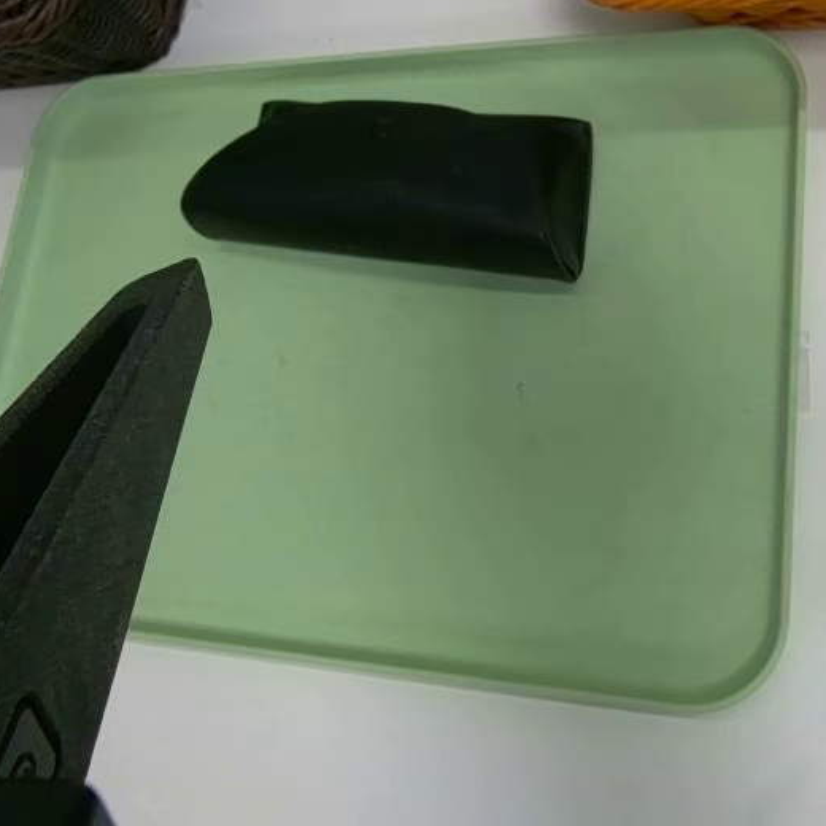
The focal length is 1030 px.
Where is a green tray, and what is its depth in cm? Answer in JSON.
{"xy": [475, 507], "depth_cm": 41.0}
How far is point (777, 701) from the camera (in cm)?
35.7
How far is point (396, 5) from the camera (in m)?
0.496
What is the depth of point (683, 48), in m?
0.437
